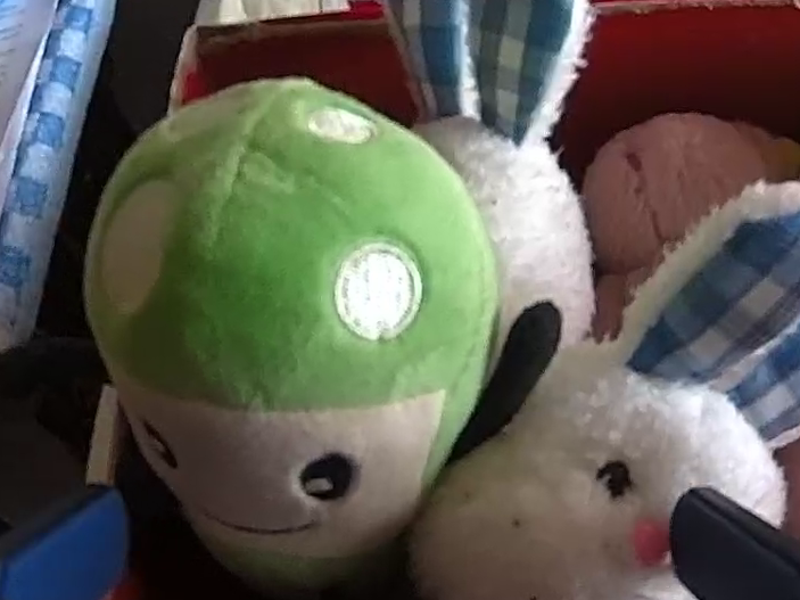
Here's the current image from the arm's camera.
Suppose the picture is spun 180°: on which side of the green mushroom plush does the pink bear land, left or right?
Left.
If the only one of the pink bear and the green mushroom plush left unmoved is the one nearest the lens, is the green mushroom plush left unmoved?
Yes.
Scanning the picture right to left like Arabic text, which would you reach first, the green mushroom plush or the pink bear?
The pink bear.
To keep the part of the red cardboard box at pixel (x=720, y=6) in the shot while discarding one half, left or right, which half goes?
Left.
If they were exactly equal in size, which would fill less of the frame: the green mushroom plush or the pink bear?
The pink bear.
